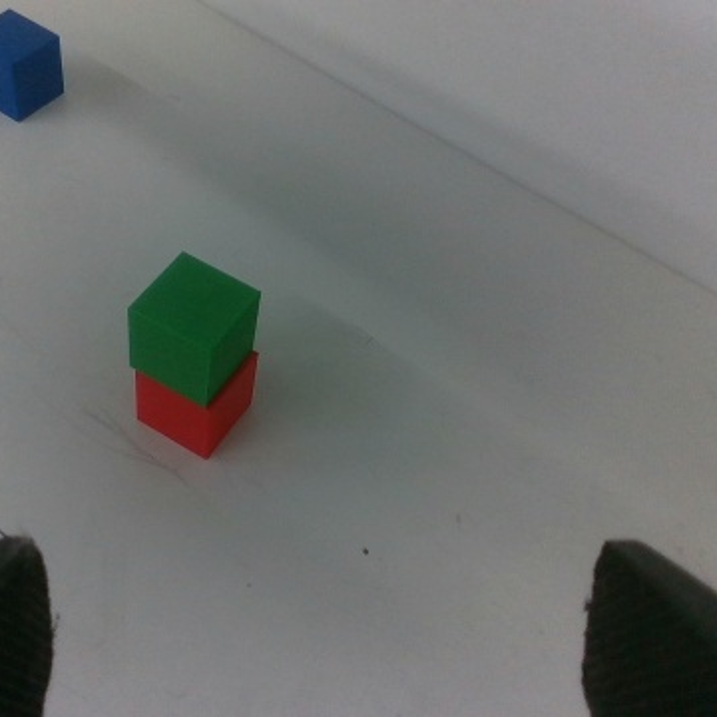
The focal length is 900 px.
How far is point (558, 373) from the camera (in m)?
0.595
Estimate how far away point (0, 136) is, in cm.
66.5
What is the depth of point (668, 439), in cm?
57.3
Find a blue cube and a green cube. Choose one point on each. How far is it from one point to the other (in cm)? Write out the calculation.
Blue cube: pixel (8, 46), depth ≈ 64.2 cm
Green cube: pixel (196, 311), depth ≈ 45.3 cm
Gap across the image ≈ 24.7 cm
Depth gap = 64.2 − 45.3 = 18.9 cm
Straight-line distance = √(gap across the image² + depth gap²) = √(24.7² + 18.9²) = 31.1 cm
